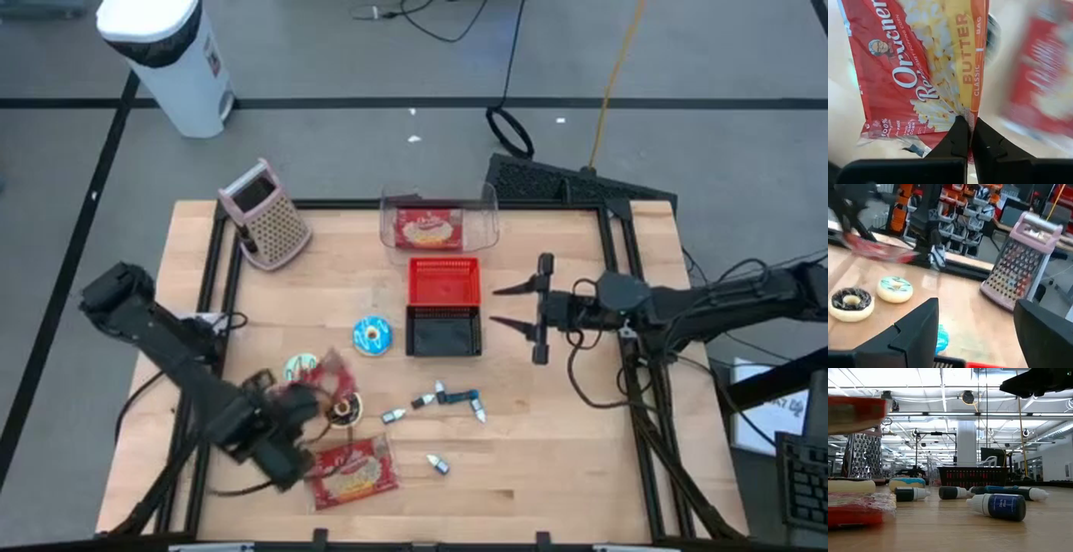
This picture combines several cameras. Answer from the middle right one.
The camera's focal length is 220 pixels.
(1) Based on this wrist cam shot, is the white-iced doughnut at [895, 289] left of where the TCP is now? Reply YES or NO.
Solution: YES
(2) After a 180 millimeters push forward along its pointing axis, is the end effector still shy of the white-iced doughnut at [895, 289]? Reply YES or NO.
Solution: YES
